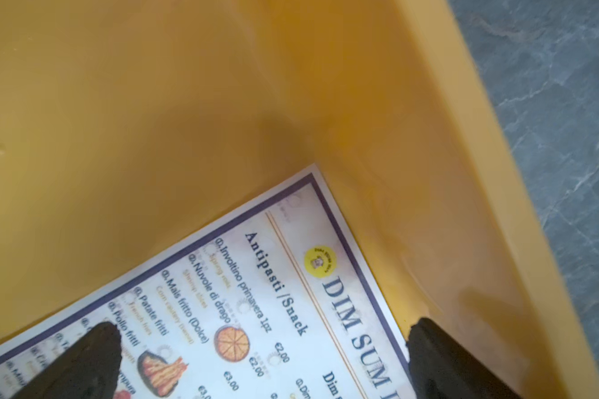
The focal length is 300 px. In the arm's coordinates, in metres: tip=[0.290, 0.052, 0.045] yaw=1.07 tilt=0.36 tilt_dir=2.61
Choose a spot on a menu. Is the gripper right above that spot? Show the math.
Menu: pixel (263, 353)
Spot straight below the gripper: (265, 296)
Error right in the picture ≈ 0.000 m
Error up in the picture ≈ -0.025 m
Picture right, in the arm's axes = (cos(yaw), sin(yaw)) = (cos(1.07), sin(1.07)) = (0.480, 0.877)
Picture up, in the arm's axes = (-sin(yaw), cos(yaw)) = (-0.877, 0.480)
Move = error right · picture right + error up · picture up = 0.000 · (0.480, 0.877) + (-0.025) · (-0.877, 0.480) = (0.022, -0.012) m
Target = tip + move = (0.290, 0.052) + (0.022, -0.012) = (0.312, 0.040) m
Length of the move = √(0.022² + (-0.012)²) = 0.025 m
Lined up (within 0.02 m)? 0.025 ≥ 0.02, so no
